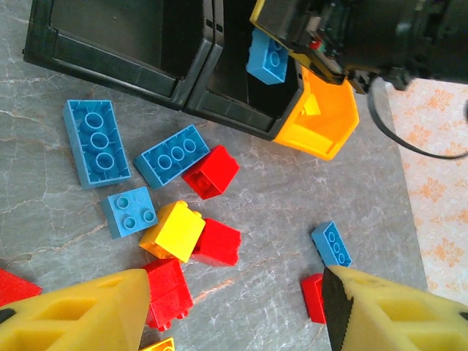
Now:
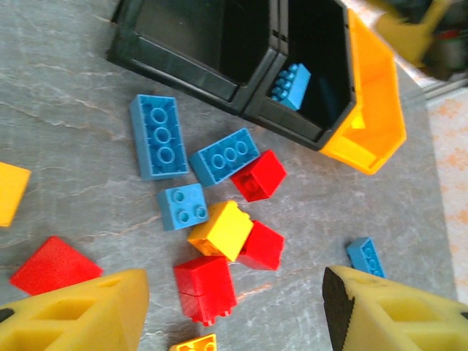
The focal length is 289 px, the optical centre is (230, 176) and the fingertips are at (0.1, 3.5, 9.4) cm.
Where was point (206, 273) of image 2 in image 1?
[159, 277]
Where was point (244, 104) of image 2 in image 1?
[186, 98]
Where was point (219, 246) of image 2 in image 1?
[168, 248]
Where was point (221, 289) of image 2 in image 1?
[175, 291]
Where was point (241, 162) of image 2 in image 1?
[190, 160]
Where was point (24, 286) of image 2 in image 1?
out of view
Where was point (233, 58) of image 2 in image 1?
[174, 51]
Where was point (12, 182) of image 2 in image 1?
out of view
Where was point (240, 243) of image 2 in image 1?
[193, 243]
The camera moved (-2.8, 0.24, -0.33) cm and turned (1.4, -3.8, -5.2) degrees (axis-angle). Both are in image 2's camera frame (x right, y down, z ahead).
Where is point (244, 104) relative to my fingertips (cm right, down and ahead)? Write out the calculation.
Match in image 1: (186, 98)
Lens distortion: small
With the camera's turn undone = (186, 98) rotated by (-1.4, 3.8, 5.2) degrees = (212, 103)
Disparity in x = 212 - 244 = -32 px
Pixels from centre = 212 - 230 = -18 px
Depth = (focal length · move right - pixels from centre · move ahead) / disparity = (289 · (-2.8) - (-18) · (-0.33)) / (-32) = (-809.2 - 5.94) / (-32) = -815.14 / (-32) = 25.5 cm
Right of the camera = (x - centre x) · depth / focal length = (244 - 230) · 25.5 / 289 = 1.2 cm
Down from the camera = (y - centre y) · depth / focal length = (104 - 176) · 25.5 / 289 = -6.4 cm
From the fingertips = (right, down, depth) - fingertips = (1.2, -6.4, 25.5) - (0.1, 3.5, 9.4) = (1.1, -9.9, 16.1) cm
Would the fingertips close on that exact spot? no
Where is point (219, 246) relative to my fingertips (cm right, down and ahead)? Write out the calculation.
Match in image 1: (168, 248)
Lens distortion: small
With the camera's turn undone = (168, 248) rotated by (-1.4, 3.8, 5.2) degrees = (181, 250)
Disparity in x = 181 - 219 = -38 px
Pixels from centre = 181 - 230 = -49 px
Depth = (focal length · move right - pixels from centre · move ahead) / disparity = (289 · (-2.8) - (-49) · (-0.33)) / (-38) = (-809.2 - 16.17) / (-38) = -825.37 / (-38) = 21.7 cm
Right of the camera = (x - centre x) · depth / focal length = (219 - 230) · 21.7 / 289 = -0.8 cm
Down from the camera = (y - centre y) · depth / focal length = (246 - 176) · 21.7 / 289 = 5.3 cm
From the fingertips = (right, down, depth) - fingertips = (-0.8, 5.3, 21.7) - (0.1, 3.5, 9.4) = (-0.9, 1.8, 12.3) cm
Would the fingertips close on that exact spot? no
